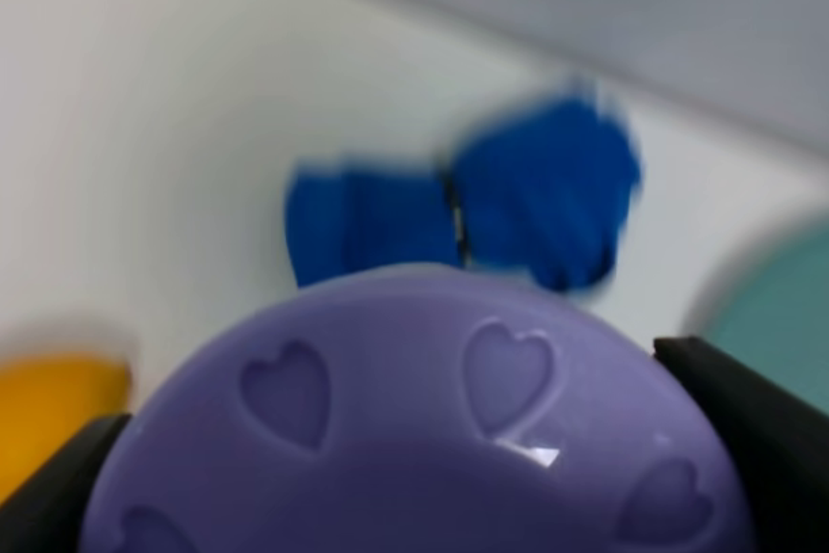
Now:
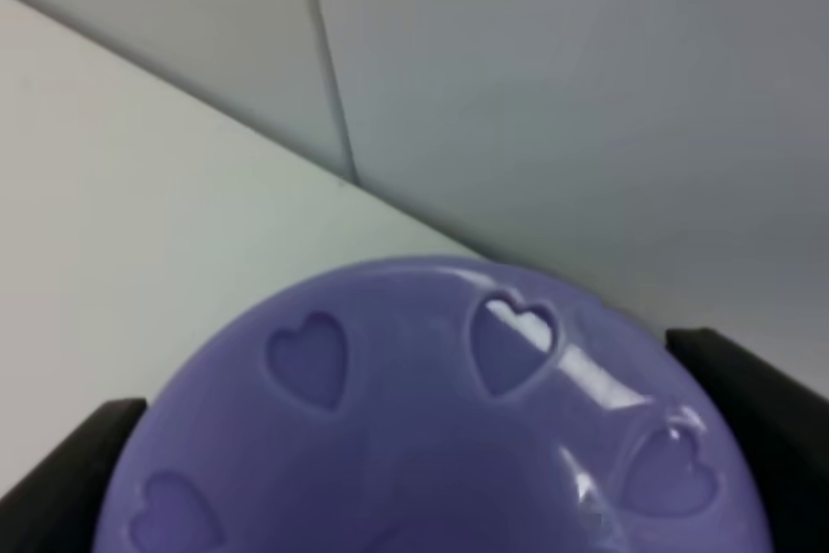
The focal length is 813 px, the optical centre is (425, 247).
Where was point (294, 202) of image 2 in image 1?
out of view
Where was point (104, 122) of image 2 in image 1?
out of view
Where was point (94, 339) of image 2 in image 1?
[144, 60]
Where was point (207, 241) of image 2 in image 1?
[182, 2]
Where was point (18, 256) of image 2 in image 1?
[87, 26]
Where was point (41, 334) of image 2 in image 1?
[117, 62]
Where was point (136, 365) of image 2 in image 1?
[169, 69]
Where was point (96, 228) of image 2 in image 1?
[121, 4]
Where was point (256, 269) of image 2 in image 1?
[212, 13]
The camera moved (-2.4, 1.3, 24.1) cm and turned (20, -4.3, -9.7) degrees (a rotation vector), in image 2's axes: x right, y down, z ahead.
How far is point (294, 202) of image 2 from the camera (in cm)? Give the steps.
Match in image 1: out of view, so can't triangulate
Depth ~ 24.1 cm
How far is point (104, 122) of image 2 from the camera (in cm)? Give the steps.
Match in image 1: out of view, so can't triangulate
Depth ~ 26.5 cm
